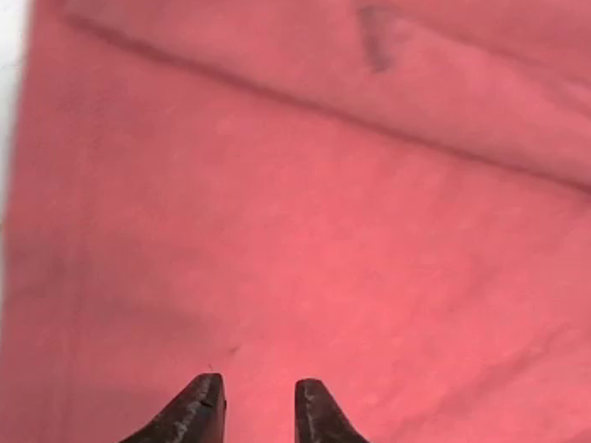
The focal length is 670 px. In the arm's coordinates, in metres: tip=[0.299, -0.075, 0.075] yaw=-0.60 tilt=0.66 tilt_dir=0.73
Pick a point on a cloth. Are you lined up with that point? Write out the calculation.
Cloth: pixel (433, 246)
Spot straight below the gripper: (231, 325)
Offset right in the picture: about 0.063 m
Offset up in the picture: about 0.023 m
Picture right, in the arm's axes = (cos(yaw), sin(yaw)) = (cos(-0.60), sin(-0.60)) = (0.825, -0.565)
Picture up, in the arm's axes = (-sin(yaw), cos(yaw)) = (0.565, 0.825)
Move = offset right * picture right + offset up * picture up = 0.063 * (0.825, -0.565) + 0.023 * (0.565, 0.825) = (0.065, -0.017) m
Goal = tip + move = (0.299, -0.075) + (0.065, -0.017) = (0.364, -0.092) m
Distance to move = sqrt(0.065^2 + (-0.017)^2) = 0.067 m
Lined up (within 0.02 m)? 0.067 >= 0.02, so no
